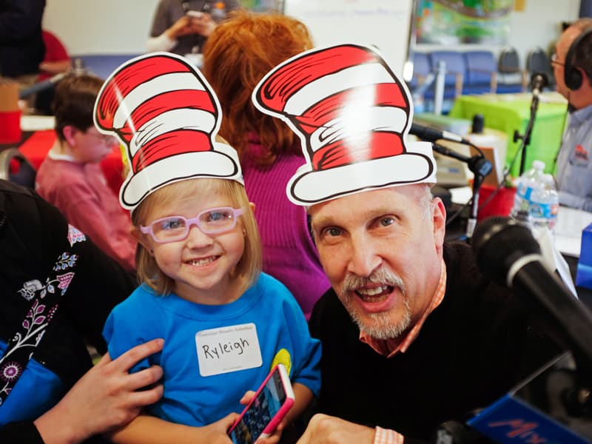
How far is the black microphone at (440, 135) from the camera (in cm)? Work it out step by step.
Edges: (409, 129), (471, 145)
Real size across the view ≈ 16.9 cm
Size in the image = √((471 - 409)² + (145 - 129)²) = 64 px
Focal length ≈ 600 px
Distance = focal length × real size / size in the image = 600 × 16.9 / 64 = 158.4 cm
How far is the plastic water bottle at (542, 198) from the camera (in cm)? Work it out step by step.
Edges: (553, 178), (548, 228)
Real size across the view ≈ 16.4 cm
Size in the image = √((553 - 548)² + (228 - 178)²) = 50 px
Distance = focal length × real size / size in the image = 600 × 16.4 / 50 = 196.8 cm
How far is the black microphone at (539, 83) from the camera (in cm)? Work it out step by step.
Edges: (538, 72), (538, 96)
Real size across the view ≈ 10.6 cm
Size in the image = 96 - 72 = 24 px
Distance = focal length × real size / size in the image = 600 × 10.6 / 24 = 265.0 cm
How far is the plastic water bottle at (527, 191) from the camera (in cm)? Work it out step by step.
Edges: (536, 160), (514, 216)
Real size across the view ≈ 20.4 cm
Size in the image = √((536 - 514)² + (216 - 160)²) = 60 px
Distance = focal length × real size / size in the image = 600 × 20.4 / 60 = 204.0 cm
